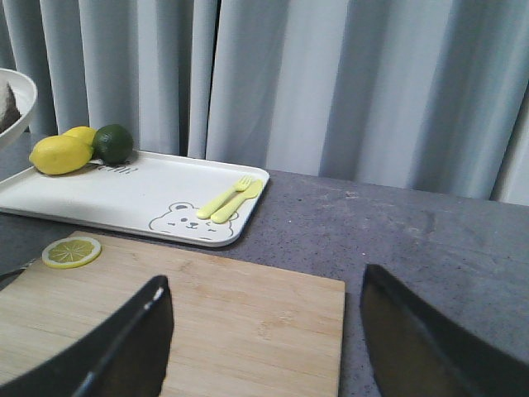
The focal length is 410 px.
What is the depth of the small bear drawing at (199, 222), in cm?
59.5
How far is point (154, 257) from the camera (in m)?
0.46
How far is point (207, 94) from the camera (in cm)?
75.0
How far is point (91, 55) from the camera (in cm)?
76.6
